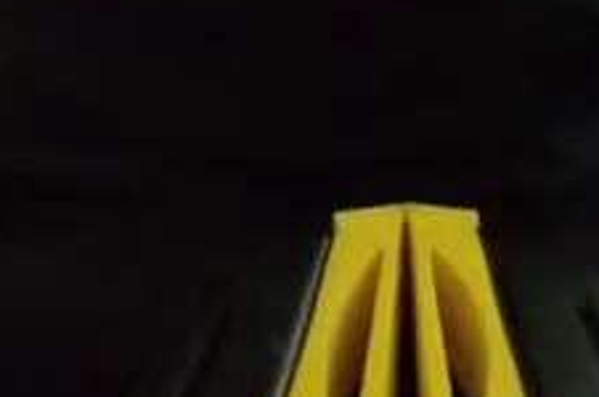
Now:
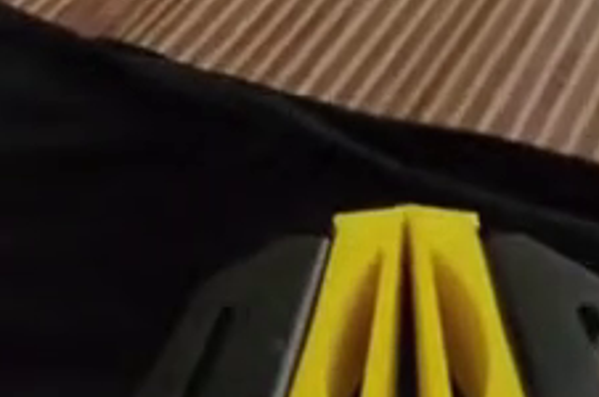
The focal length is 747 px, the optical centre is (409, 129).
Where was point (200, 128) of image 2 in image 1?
out of view
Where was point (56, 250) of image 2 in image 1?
[317, 16]
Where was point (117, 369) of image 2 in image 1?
[412, 143]
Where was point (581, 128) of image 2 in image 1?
out of view
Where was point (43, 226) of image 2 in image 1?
out of view
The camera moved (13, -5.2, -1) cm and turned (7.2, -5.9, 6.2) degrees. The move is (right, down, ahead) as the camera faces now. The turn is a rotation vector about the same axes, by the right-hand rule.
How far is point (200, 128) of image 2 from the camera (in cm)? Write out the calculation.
Same point in image 1: out of view, so can't triangulate
Depth by eye ≈ 29.4 cm
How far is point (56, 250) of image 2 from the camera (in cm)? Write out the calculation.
Same point in image 1: (317, 16)
Lens distortion: too large to triangulate
Depth by eye ≈ 27.1 cm
